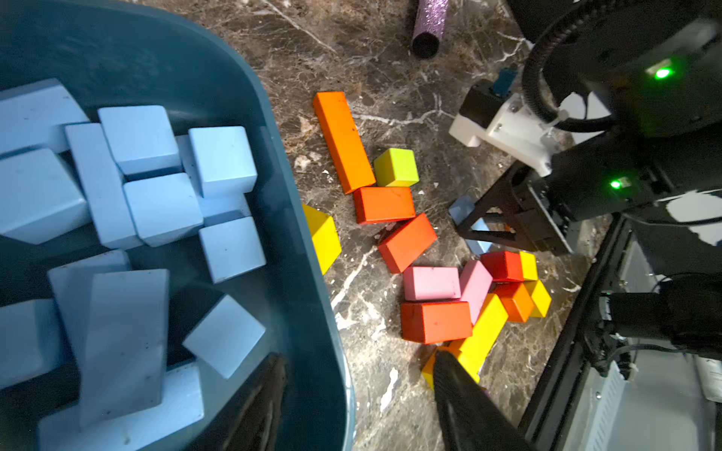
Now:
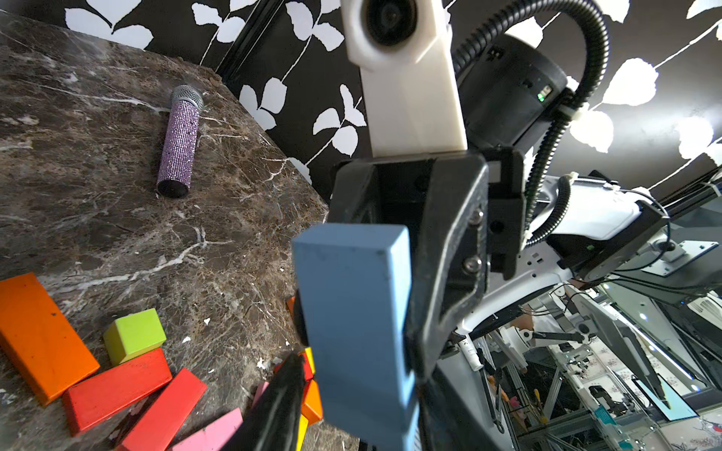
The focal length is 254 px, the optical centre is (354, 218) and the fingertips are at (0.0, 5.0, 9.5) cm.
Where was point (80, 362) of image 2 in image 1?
[366, 173]
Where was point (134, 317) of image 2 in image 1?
[400, 151]
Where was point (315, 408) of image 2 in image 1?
[521, 307]
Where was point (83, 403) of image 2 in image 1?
[367, 203]
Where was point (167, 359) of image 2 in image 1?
[411, 200]
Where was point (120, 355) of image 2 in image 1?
[388, 179]
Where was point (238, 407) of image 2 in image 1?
[452, 267]
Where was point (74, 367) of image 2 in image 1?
[363, 174]
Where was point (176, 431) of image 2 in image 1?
[415, 257]
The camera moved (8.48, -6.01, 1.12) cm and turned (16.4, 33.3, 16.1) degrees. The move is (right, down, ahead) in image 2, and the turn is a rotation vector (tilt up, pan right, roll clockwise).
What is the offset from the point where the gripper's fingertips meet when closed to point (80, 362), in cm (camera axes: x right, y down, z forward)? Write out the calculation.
Match in image 1: (366, 173)
Lens distortion: small
With the camera's turn undone = (366, 173) rotated by (-16.4, -33.3, -16.1) degrees = (201, 268)
Parallax in x = 201 - 80 = 121 px
Pixels from centre = 201 - 354 = -153 px
Depth = (focal length * move right - pixels from centre * move ahead) / parallax = (254 * 8.48 - (-153) * 1.12) / 121 = (2153.92 - (-171.36)) / 121 = 2325.28 / 121 = 19.2 cm
Right of the camera: about -20.8 cm
Down from the camera: about 10.3 cm
From the fingertips = (right, down, depth) - fingertips = (-20.8, 10.3, 19.2) - (0.0, 5.0, 9.5) = (-20.8, 5.3, 9.7) cm
Between the fingers? no
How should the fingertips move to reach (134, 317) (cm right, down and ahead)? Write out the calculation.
Match in image 1: (400, 151)
Lens distortion: small
With the camera's turn undone = (400, 151) rotated by (-16.4, -33.3, -16.1) degrees = (237, 236)
Parallax in x = 237 - 134 = 103 px
Pixels from centre = 237 - 354 = -117 px
Depth = (focal length * move right - pixels from centre * move ahead) / parallax = (254 * 8.48 - (-117) * 1.12) / 103 = (2153.92 - (-131.04)) / 103 = 2284.96 / 103 = 22.2 cm
Right of the camera: about -19.3 cm
Down from the camera: about 8.1 cm
From the fingertips = (right, down, depth) - fingertips = (-19.3, 8.1, 22.2) - (0.0, 5.0, 9.5) = (-19.3, 3.1, 12.7) cm
Between the fingers? no
